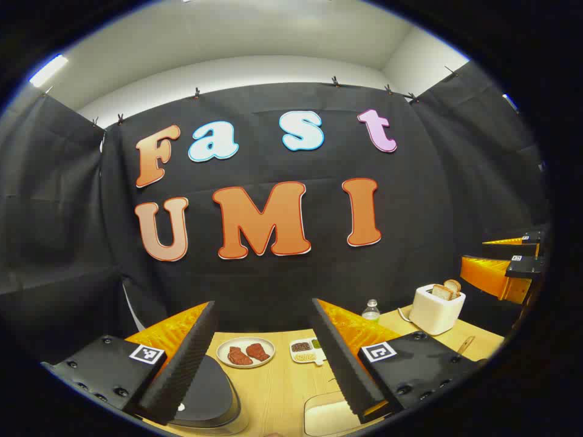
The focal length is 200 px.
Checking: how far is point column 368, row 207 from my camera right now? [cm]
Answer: 76.9
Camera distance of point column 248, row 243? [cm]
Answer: 73.7
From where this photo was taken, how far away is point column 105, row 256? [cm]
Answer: 66.3
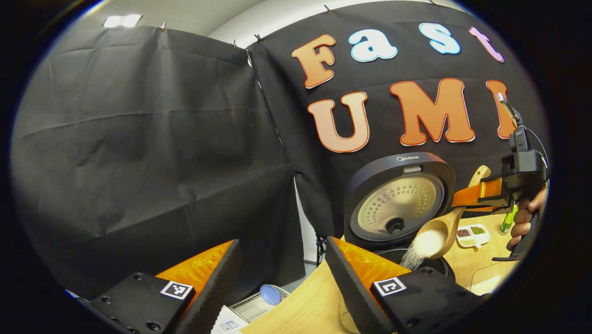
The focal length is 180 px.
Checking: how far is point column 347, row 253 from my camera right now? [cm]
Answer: 11.8
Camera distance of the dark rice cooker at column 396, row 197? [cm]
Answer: 31.0
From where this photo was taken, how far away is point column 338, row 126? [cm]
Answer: 92.2
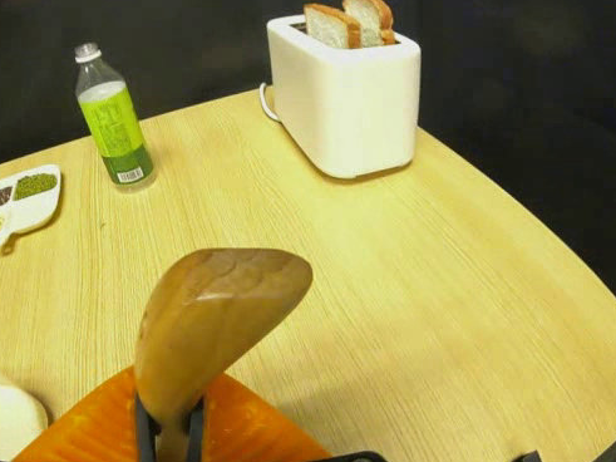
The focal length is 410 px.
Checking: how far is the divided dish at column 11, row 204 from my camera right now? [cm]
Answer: 44.2
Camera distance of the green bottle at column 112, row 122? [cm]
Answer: 39.9
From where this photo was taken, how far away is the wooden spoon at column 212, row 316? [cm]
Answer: 8.5
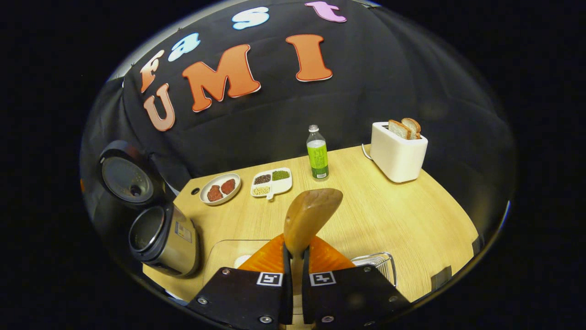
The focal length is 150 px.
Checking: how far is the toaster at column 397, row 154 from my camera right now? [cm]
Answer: 34.3
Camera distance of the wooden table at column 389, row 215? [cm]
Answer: 30.4
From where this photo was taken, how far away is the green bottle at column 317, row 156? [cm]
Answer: 45.0
